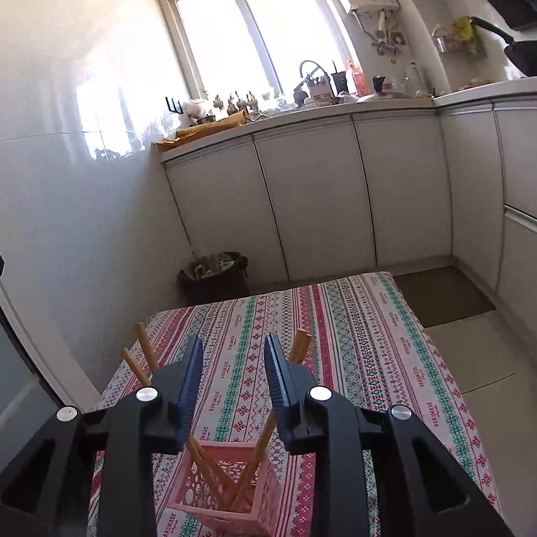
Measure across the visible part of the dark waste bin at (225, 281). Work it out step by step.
True size ≈ 26.0 cm
Edges: (179, 283), (246, 272)
Size in pixels = √((246 - 179)² + (283 - 272)²) = 68 px
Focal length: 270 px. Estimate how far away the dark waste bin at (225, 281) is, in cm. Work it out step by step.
Depth = focal length · true size / size in pixels = 270 · 26.0 / 68 = 103.2 cm
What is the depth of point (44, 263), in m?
0.49
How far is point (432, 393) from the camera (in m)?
0.26
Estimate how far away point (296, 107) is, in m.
1.31
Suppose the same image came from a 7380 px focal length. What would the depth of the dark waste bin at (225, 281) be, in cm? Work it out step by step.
Depth = focal length · true size / size in pixels = 7380 · 26.0 / 68 = 2821.8 cm
